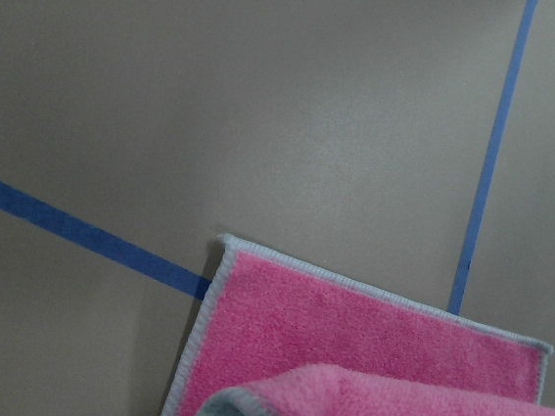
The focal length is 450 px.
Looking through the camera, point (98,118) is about 20.9 cm away.
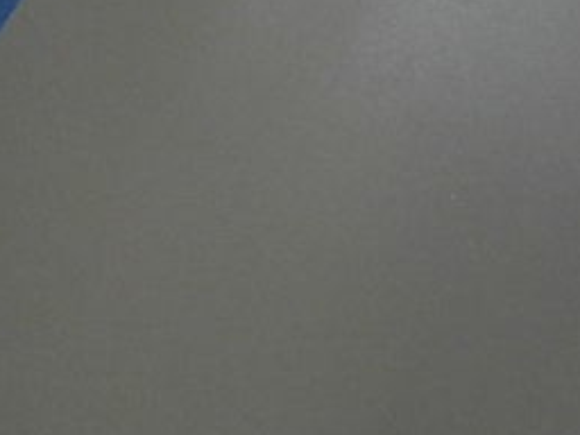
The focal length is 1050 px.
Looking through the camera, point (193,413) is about 32.1 cm away.
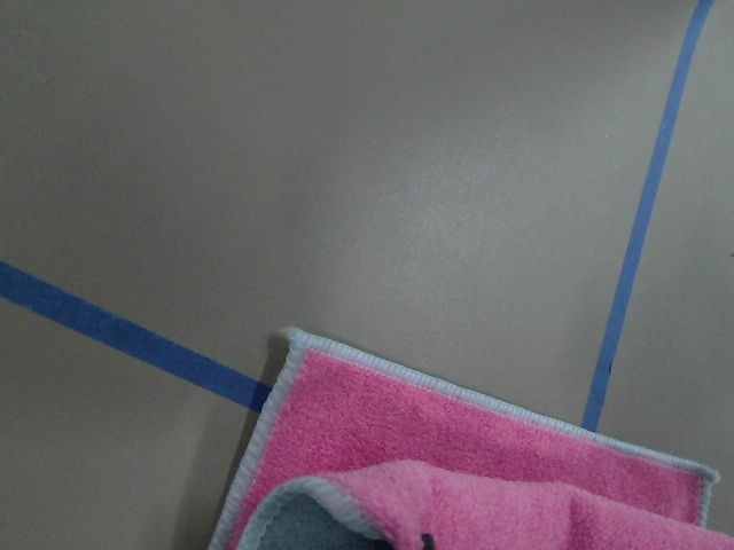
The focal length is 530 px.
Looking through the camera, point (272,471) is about 19.4 cm away.
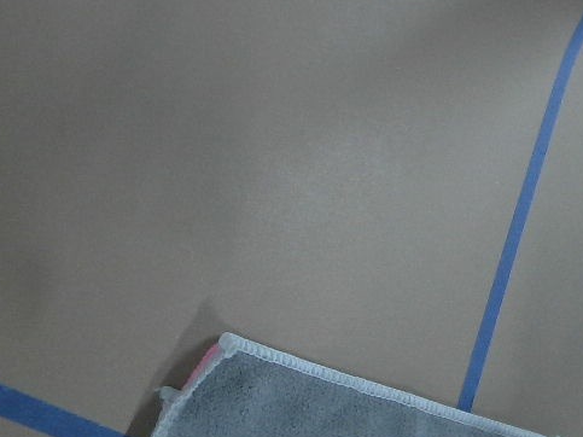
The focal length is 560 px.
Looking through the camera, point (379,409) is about 27.6 cm away.
